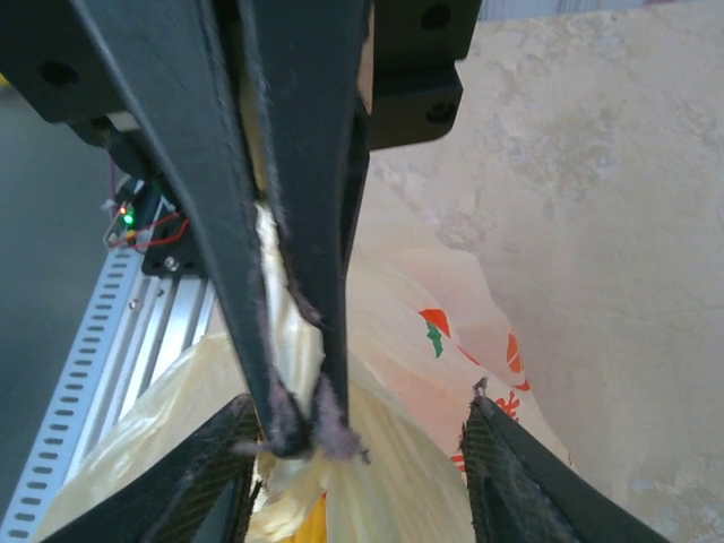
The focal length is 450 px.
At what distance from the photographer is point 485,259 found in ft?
1.25

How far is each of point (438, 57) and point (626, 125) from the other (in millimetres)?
403

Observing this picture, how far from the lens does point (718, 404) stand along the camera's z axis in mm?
302

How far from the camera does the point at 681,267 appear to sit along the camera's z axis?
0.35 metres

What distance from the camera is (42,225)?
49.1 centimetres

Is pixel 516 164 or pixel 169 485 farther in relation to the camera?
pixel 516 164

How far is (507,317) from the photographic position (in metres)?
0.35

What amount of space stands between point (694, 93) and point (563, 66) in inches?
4.87

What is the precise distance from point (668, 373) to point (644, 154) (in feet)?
0.67

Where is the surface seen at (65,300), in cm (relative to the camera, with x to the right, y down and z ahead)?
(-29.2, 3.1, 43.8)

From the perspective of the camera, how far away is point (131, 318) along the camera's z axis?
41.1cm

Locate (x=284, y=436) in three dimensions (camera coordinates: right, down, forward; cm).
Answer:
(-1.0, 2.3, 6.0)

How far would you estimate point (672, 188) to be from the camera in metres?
0.38

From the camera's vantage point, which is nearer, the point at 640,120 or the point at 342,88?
the point at 342,88

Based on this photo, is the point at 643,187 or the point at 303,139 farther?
the point at 643,187

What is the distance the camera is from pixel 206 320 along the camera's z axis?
1.305 feet

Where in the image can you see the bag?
(430,396)

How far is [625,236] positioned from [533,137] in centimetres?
13.1
